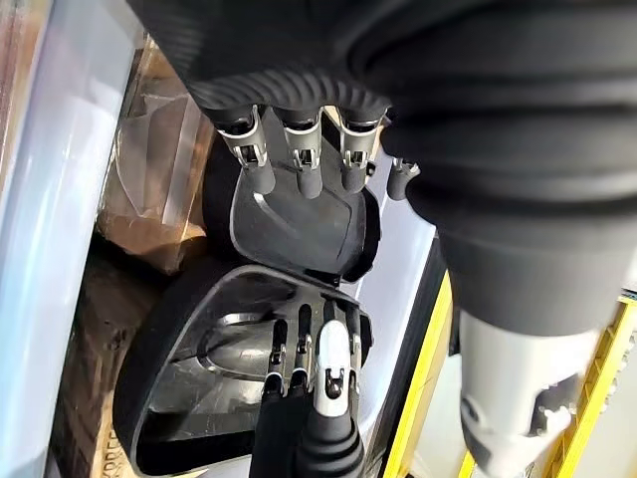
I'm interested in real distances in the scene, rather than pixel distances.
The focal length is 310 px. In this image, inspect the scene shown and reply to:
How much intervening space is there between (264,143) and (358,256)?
0.33 m

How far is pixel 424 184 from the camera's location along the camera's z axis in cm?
6.5

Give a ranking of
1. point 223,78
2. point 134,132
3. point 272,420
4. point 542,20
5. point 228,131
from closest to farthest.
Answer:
point 542,20 < point 223,78 < point 228,131 < point 272,420 < point 134,132

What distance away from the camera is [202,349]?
277 mm

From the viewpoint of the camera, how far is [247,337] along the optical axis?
308 millimetres

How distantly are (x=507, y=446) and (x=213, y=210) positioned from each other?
9.29 inches

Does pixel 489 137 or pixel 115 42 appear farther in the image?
pixel 115 42

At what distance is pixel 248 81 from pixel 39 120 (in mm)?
121

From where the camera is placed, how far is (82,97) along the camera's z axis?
0.459 ft

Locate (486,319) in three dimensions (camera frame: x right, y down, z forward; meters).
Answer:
(0.031, 0.012, 0.061)

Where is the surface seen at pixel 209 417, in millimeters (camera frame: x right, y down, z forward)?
(-110, 153, 297)

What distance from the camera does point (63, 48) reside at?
0.430 ft

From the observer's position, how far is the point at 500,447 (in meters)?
0.07

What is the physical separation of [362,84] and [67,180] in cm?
14.9

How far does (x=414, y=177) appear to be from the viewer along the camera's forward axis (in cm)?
7.0

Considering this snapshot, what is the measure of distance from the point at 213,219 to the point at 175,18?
19.8 centimetres

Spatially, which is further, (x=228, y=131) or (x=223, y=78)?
(x=228, y=131)

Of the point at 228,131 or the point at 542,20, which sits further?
the point at 228,131

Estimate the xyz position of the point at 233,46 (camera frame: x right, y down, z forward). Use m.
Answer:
(-0.020, -0.046, 0.068)

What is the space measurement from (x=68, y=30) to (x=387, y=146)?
153mm

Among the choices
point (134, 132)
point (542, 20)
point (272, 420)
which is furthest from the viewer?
point (134, 132)

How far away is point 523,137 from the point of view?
0.04m

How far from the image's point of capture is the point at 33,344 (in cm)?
15.2
